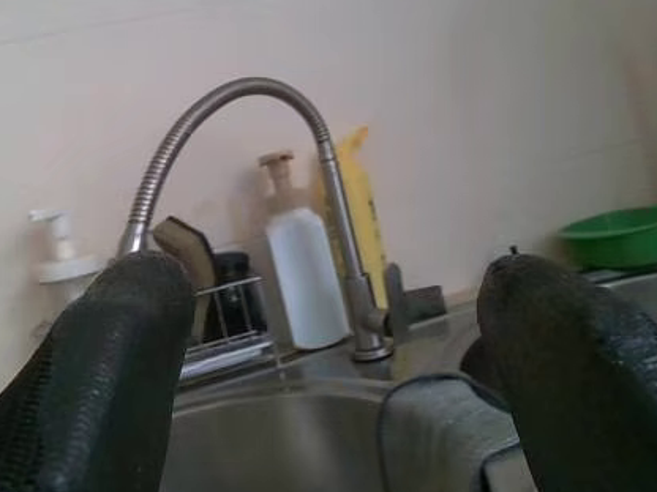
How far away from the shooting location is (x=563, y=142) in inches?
31.50

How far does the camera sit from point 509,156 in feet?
2.548

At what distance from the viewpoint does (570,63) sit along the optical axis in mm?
807

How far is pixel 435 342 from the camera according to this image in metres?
0.580

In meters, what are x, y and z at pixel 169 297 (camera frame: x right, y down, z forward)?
(-0.022, 0.007, 0.087)

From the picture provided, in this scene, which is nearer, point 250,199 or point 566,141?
point 250,199

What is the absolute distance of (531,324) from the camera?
88mm

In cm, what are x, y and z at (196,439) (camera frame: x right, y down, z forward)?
(-10.9, 15.9, 53.7)

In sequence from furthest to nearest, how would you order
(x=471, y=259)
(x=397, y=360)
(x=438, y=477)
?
(x=471, y=259), (x=397, y=360), (x=438, y=477)

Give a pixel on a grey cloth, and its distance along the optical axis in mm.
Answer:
(436, 462), 405 mm

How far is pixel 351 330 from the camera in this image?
2.043 feet

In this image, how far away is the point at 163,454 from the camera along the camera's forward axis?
0.086 m

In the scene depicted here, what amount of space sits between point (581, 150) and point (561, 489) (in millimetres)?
794

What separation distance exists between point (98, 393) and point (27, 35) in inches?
24.80

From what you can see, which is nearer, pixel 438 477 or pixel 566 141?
pixel 438 477

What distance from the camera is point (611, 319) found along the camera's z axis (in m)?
0.073

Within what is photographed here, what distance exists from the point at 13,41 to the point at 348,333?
0.422 m
